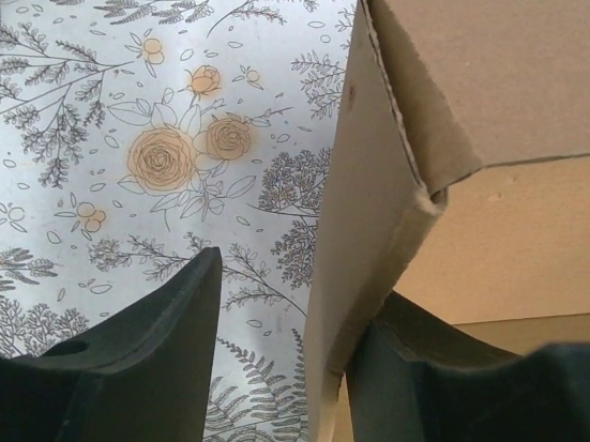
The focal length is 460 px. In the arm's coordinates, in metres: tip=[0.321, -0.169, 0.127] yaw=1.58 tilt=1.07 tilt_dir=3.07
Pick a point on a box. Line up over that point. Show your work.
Box: at (532, 197)
Where the gripper would land: (250, 274)
Offset right in the picture ≈ 0.105 m
Offset up in the picture ≈ 0.028 m
Picture right, in the arm's axes = (cos(yaw), sin(yaw)) = (cos(1.58), sin(1.58)) = (-0.009, 1.000)
Picture up, in the arm's axes = (-sin(yaw), cos(yaw)) = (-1.000, -0.009)
Move = offset right × picture right + offset up × picture up = 0.105 × (-0.009, 1.000) + 0.028 × (-1.000, -0.009) = (-0.029, 0.105) m
Goal = tip + move = (0.321, -0.169) + (-0.029, 0.105) = (0.292, -0.064) m
Distance to move = √((-0.029)² + 0.105²) = 0.109 m
Already lined up (within 0.02 m)? 0.109 ≥ 0.02, so no
